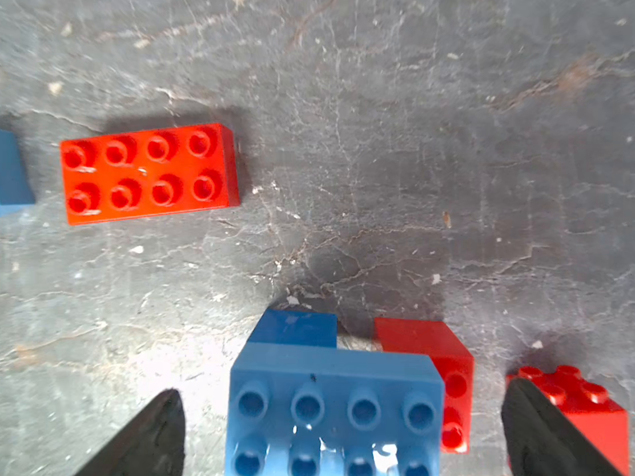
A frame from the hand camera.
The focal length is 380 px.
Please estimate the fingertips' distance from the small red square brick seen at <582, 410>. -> around 4.0 inches
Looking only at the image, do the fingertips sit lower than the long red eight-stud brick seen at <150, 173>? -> yes
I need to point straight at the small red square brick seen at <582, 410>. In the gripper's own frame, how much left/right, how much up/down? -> 3.5 inches to the right / 1.6 inches down
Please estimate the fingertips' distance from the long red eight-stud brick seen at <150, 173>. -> around 4.5 inches
